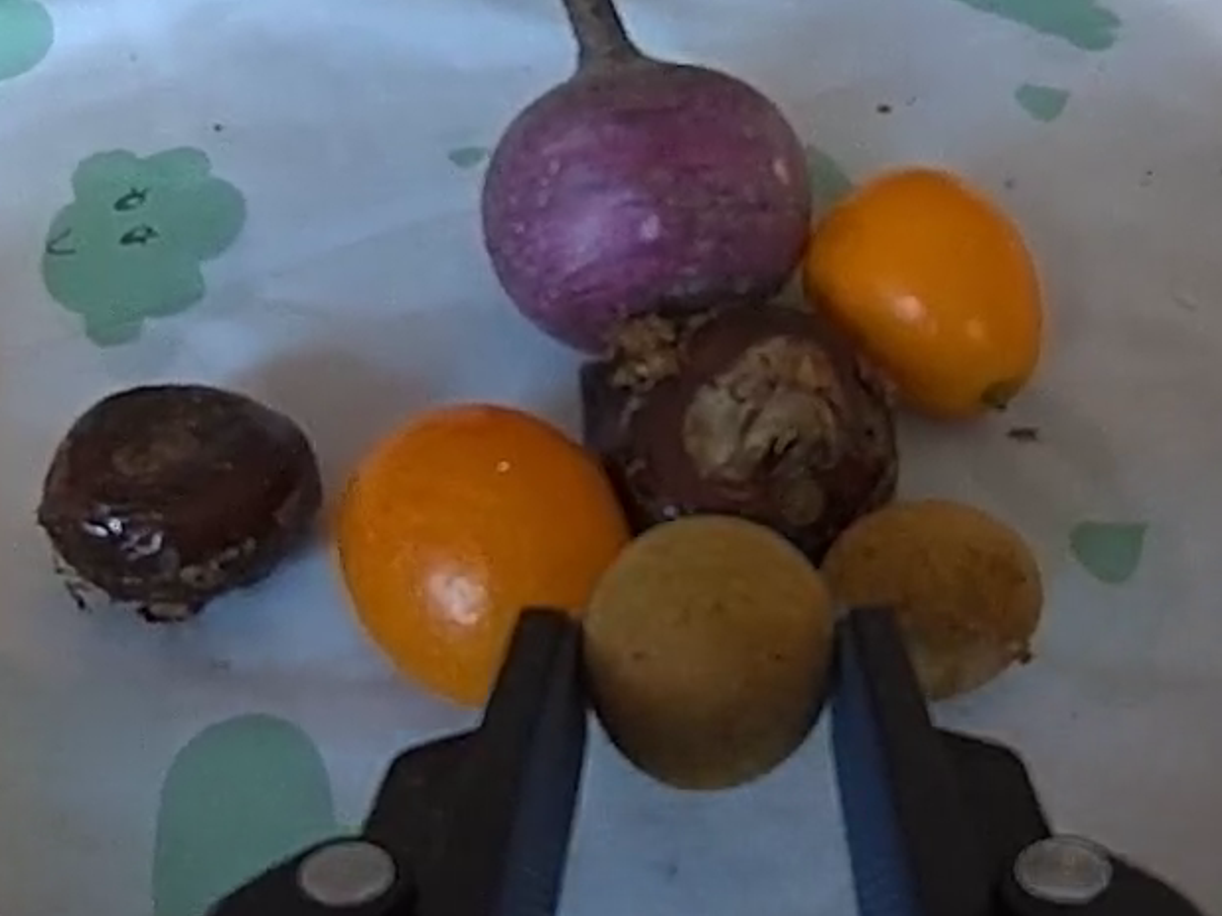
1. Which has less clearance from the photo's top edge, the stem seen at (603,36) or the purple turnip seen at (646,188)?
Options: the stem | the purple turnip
the stem
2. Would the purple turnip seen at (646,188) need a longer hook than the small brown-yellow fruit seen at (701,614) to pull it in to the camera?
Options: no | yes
yes
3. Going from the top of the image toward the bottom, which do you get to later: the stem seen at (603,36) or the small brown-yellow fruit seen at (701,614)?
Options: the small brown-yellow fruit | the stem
the small brown-yellow fruit
